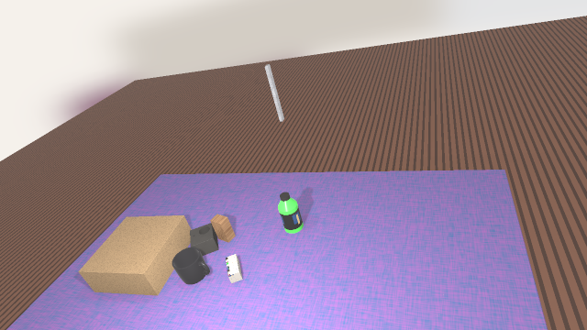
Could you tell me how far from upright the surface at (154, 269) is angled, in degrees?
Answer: 0
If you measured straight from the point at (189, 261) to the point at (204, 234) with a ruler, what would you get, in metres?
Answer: 0.097
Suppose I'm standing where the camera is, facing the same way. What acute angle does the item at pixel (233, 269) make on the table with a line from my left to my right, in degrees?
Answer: 75
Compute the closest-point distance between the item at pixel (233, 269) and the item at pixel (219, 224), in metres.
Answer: 0.098
